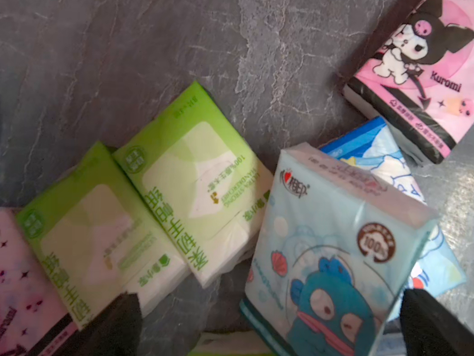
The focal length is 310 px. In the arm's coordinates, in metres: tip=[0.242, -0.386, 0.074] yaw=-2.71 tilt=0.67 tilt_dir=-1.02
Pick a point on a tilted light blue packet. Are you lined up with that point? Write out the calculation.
Tilted light blue packet: pixel (328, 263)
Spot straight below the gripper: (277, 288)
Offset right in the image ≈ 0.018 m
Offset up in the image ≈ 0.010 m
Image right, in the arm's axes = (cos(yaw), sin(yaw)) = (cos(-2.71), sin(-2.71)) = (-0.908, -0.418)
Image up, in the arm's axes = (-sin(yaw), cos(yaw)) = (0.418, -0.908)
Move = offset right × image right + offset up × image up = 0.018 × (-0.908, -0.418) + 0.010 × (0.418, -0.908) = (-0.012, -0.017) m
Goal = tip + move = (0.242, -0.386) + (-0.012, -0.017) = (0.230, -0.403) m
Distance to move = √((-0.012)² + (-0.017)²) = 0.021 m
Lined up (within 0.02 m)? 0.021 ≥ 0.02, so no
